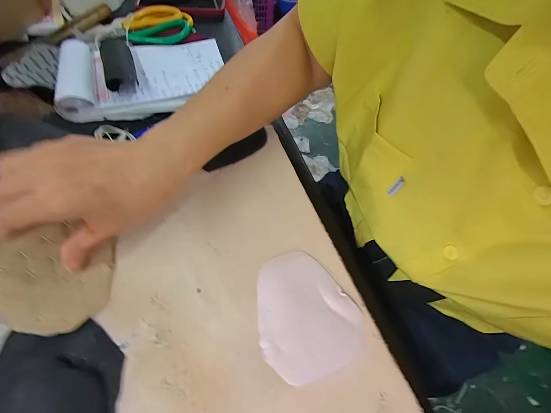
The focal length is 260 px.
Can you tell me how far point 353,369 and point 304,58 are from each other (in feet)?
0.941

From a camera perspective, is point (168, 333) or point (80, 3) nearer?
point (168, 333)

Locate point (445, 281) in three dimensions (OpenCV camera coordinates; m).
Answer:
(0.153, 0.068, 0.237)

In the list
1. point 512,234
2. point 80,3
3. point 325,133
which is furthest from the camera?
point 325,133

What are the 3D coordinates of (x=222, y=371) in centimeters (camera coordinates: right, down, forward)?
(-4.3, 13.3, 21.2)

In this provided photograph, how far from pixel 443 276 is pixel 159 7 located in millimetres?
600

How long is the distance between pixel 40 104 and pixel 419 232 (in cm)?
48.8

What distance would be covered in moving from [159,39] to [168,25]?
4.3 centimetres

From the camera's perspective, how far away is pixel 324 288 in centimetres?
24.0

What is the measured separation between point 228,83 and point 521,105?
21.3cm

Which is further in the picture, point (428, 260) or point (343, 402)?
point (428, 260)

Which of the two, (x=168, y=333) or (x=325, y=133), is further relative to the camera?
(x=325, y=133)

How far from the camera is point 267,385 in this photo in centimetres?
20.9

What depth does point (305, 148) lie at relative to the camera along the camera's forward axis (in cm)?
138.8

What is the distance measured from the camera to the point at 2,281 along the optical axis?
20.7 cm

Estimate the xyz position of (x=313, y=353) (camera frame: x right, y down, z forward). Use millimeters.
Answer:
(31, 120, 215)

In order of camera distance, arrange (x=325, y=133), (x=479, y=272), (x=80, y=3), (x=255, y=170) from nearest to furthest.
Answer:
(x=479, y=272) → (x=255, y=170) → (x=80, y=3) → (x=325, y=133)

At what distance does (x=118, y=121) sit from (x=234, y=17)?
44.6 centimetres

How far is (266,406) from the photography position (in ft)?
0.666

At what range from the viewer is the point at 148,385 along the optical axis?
203 millimetres

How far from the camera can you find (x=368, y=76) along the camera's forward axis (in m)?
0.253

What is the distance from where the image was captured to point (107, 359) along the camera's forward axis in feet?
0.686

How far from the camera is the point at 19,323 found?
205 millimetres
